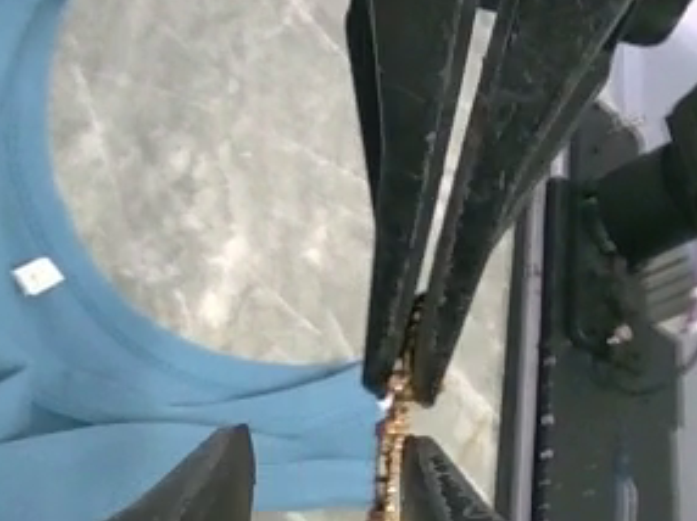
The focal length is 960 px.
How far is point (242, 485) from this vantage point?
5.46 inches

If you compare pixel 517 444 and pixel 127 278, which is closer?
pixel 127 278

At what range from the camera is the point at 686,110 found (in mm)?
546

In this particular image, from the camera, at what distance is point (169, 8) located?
466mm

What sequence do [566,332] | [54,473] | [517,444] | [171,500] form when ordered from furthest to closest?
[566,332] > [517,444] > [54,473] > [171,500]

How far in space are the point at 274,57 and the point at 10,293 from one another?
20.6 cm

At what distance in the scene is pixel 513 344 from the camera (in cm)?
53.6

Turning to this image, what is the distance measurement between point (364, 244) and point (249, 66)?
105 mm

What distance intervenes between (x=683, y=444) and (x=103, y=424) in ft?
1.337

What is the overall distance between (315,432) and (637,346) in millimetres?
266

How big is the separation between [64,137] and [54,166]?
0.015 metres

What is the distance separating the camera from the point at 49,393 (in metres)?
0.342

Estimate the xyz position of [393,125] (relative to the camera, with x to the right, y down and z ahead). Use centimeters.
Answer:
(0.6, -1.9, 13.5)

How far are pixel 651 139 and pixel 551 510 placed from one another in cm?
32.7

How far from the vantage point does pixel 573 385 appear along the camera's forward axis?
0.548 metres

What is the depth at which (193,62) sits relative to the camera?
1.520 ft

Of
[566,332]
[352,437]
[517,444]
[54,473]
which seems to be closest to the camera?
[54,473]

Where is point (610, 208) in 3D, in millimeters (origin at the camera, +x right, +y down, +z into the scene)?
(164, -32, 600)

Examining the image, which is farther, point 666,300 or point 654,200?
point 666,300

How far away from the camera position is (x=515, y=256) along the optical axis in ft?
1.864

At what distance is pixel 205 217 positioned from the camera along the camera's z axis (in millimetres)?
431

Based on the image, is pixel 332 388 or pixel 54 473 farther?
pixel 332 388

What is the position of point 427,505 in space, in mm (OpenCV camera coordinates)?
(9, 29, 109)
